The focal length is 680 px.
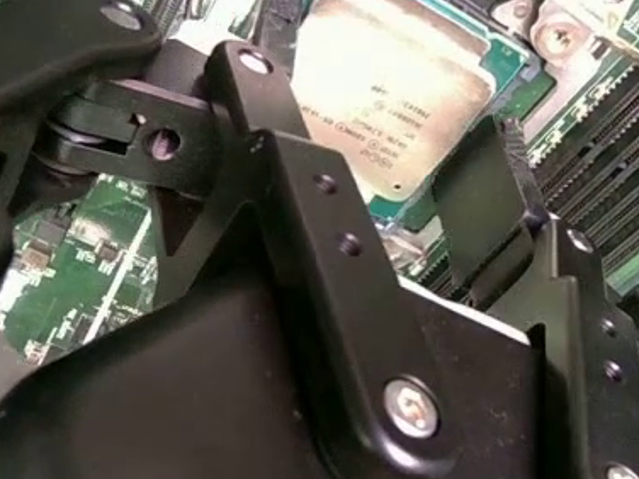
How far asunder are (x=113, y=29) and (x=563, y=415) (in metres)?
0.085

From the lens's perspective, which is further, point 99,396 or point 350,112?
point 350,112

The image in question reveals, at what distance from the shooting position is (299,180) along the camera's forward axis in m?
0.088

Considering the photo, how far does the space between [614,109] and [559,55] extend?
0.86 inches

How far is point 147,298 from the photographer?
0.649 ft

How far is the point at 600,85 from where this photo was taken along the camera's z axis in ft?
0.469

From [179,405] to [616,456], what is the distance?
0.168 feet

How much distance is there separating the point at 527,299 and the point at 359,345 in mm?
51

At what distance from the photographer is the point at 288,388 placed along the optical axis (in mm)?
72

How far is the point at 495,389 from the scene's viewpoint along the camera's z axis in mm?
87

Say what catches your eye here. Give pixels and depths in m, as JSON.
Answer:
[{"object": "cpu", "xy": [388, 75], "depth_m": 0.138}]

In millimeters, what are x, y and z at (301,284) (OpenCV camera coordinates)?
(-2, 5, 77)

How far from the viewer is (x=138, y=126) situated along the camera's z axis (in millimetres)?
108

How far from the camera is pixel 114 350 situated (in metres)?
0.067

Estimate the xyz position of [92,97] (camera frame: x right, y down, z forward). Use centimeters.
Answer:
(-3.4, -2.2, 10.2)

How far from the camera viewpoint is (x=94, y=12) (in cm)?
10.4

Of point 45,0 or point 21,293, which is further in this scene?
point 21,293

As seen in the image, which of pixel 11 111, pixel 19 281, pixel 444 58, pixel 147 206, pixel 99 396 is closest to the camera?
pixel 99 396
